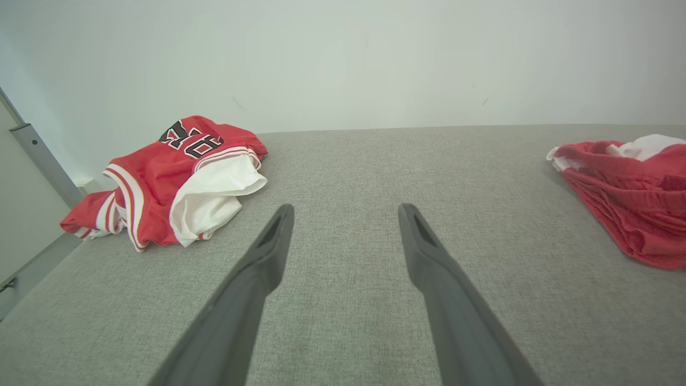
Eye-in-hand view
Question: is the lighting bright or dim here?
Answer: fairly bright and even, a bit washed out

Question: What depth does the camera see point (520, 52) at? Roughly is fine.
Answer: 53 centimetres

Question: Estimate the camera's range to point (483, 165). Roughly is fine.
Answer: 31 centimetres

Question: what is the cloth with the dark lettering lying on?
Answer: a grey, fabric-like surface

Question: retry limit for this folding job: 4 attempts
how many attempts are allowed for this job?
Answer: 4 attempts

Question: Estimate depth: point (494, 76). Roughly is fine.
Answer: 56 centimetres

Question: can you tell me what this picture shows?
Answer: two crumpled red and white pieces of clothing lie on either side of a grey surface in front of a pale wall, with two gripper fingers reaching in from the bottom.

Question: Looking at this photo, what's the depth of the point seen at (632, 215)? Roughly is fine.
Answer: 21 centimetres

